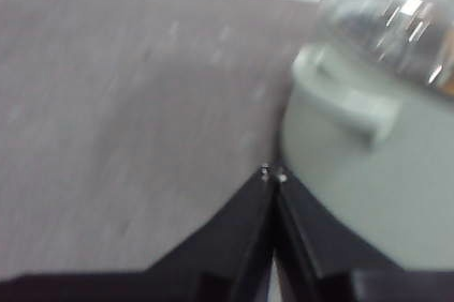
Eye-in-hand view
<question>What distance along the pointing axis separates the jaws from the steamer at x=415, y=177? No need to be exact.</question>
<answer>0.12 metres</answer>
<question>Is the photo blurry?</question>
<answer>Yes, the photo is quite blurry.</answer>
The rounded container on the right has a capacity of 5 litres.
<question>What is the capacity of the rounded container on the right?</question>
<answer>5 litres</answer>
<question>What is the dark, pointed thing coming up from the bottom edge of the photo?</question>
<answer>The gripper's fingers</answer>
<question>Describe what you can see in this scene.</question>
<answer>A pale, rounded container with a side handle and a shiny, see-through top sits on the right, partly cut off by the edge of the photo. The rest of the view is mostly a plain greyish surface. Dark gripper fingers reach in from the bottom.</answer>
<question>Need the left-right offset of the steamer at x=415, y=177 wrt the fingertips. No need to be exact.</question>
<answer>Right: 0.08 metres</answer>
